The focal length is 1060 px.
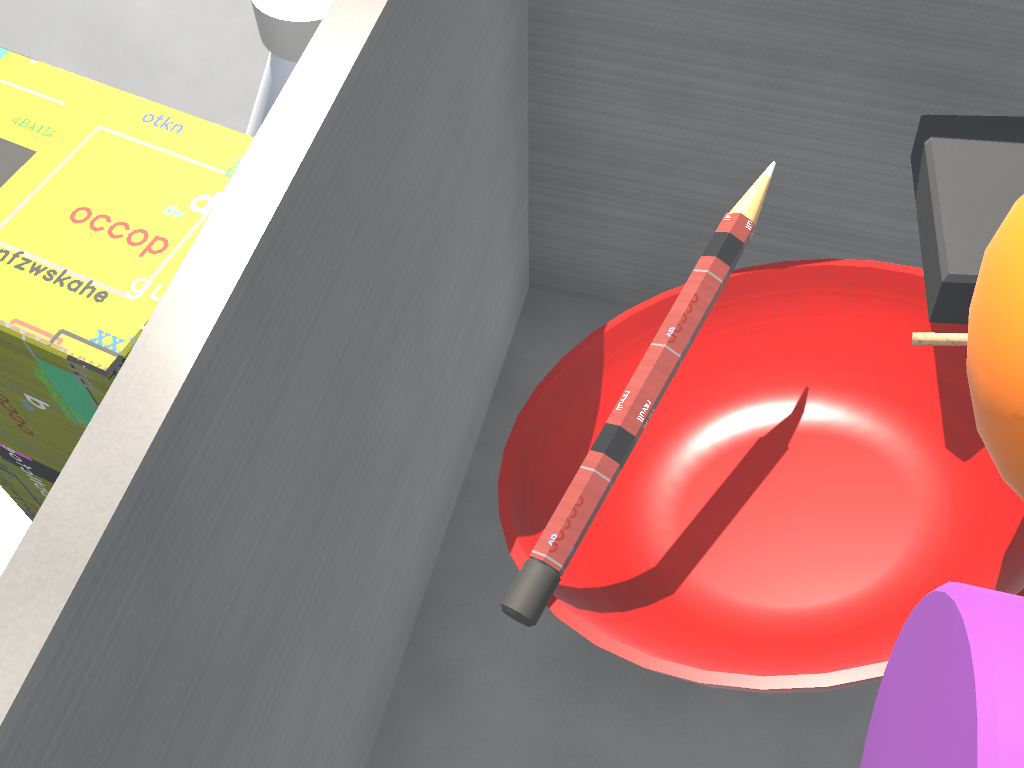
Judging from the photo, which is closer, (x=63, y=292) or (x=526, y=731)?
(x=63, y=292)

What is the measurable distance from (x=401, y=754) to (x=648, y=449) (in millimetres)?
129

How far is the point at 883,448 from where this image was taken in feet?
0.94

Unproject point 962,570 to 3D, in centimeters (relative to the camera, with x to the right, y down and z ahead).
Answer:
(10.5, 4.4, 24.8)

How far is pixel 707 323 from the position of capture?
317mm

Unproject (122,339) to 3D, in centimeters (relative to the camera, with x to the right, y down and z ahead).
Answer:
(-8.1, -0.9, 22.1)

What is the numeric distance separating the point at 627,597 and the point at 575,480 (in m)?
0.04

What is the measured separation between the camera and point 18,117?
25.8cm

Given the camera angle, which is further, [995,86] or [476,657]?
[476,657]

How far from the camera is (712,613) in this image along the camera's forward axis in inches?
10.38

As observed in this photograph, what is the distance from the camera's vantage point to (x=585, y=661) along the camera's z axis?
356 mm

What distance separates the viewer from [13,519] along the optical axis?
0.39 metres

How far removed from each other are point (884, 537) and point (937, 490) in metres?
0.02

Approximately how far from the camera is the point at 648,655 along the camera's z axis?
22.4cm

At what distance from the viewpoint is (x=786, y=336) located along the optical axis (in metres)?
0.31

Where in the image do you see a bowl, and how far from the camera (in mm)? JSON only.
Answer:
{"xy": [770, 481], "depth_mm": 290}

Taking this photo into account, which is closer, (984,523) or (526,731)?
(984,523)

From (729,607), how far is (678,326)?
0.07 meters
